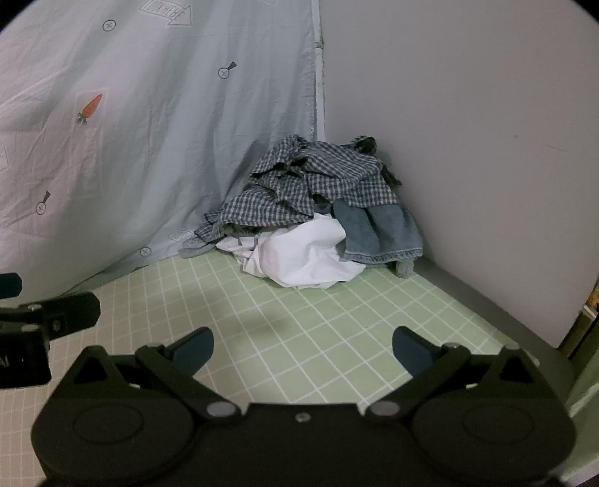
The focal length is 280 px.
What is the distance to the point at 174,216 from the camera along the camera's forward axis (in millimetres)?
591

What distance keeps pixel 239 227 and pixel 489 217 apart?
449 mm

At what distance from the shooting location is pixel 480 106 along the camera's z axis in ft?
1.057

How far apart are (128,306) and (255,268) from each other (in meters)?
0.258

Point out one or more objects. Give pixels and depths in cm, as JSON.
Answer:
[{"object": "white garment", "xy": [303, 255], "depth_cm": 45.4}, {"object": "blue-and-white checked shirt", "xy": [310, 187], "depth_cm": 47.1}]

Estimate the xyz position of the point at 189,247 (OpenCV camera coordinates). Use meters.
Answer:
(-0.263, -0.031, 0.590)

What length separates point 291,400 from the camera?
0.989ft

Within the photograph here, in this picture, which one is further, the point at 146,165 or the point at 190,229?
the point at 190,229

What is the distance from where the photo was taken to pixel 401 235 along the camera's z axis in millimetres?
487

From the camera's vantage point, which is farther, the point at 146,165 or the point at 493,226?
the point at 146,165

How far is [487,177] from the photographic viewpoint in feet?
1.192

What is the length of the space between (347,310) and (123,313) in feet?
1.316

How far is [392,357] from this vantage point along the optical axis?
1.130 ft

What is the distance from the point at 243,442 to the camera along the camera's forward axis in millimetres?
45

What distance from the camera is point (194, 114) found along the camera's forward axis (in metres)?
0.505

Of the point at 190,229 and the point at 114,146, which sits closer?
the point at 114,146

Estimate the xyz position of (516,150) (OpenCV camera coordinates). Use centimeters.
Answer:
(31.1, -16.4, 30.1)

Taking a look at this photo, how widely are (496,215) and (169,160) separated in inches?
25.15
